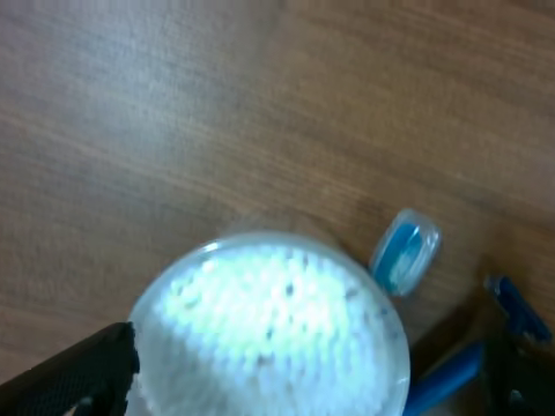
Which is farther from the spot the photo was taken from, the razor at 517,306 or the lid at 274,324? the razor
Which is farther from the spot the photo was taken from, point 535,227 or point 212,364? point 535,227
Which is farther from the spot the photo was taken from, point 308,376 or point 219,96? point 219,96
What distance is point 385,276 from the camera at? [mm] 163 millimetres
Estimate the camera's range to point 467,286. [mm] 182 millimetres
